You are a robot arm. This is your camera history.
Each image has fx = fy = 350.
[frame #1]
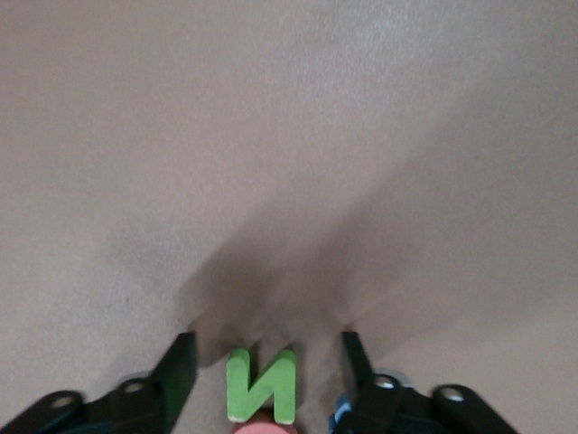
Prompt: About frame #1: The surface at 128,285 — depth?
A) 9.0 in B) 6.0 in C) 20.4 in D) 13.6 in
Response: B) 6.0 in

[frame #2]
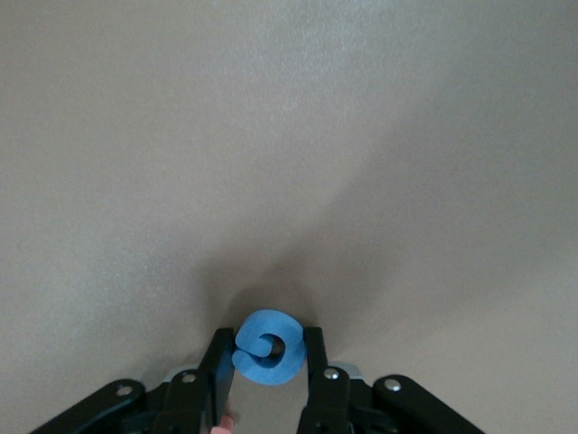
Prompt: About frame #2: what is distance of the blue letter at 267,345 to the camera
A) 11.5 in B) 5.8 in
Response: B) 5.8 in

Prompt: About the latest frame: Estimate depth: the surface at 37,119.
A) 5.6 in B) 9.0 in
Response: A) 5.6 in

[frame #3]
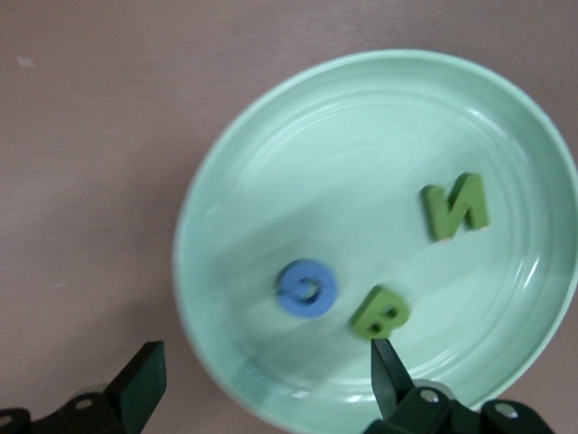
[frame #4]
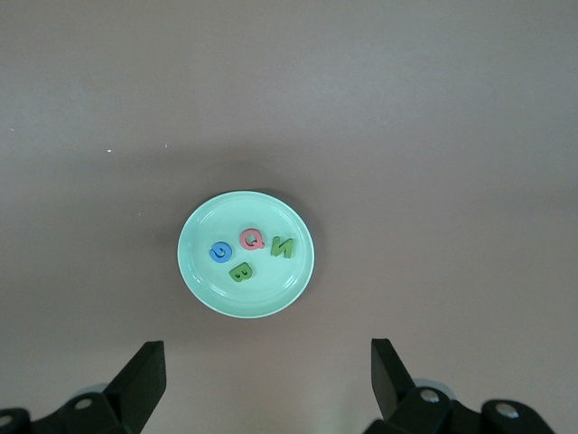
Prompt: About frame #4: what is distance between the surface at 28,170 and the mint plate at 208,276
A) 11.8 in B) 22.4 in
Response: A) 11.8 in

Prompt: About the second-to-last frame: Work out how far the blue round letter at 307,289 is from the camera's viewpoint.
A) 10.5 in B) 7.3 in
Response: B) 7.3 in

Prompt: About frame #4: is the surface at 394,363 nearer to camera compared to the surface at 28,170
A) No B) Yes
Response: B) Yes

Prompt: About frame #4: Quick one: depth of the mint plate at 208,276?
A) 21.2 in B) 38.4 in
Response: A) 21.2 in

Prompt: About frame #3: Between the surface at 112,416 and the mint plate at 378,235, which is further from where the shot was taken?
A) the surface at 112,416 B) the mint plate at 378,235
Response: B) the mint plate at 378,235

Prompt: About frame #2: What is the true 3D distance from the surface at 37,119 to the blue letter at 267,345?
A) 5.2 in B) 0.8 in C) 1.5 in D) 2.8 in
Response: A) 5.2 in

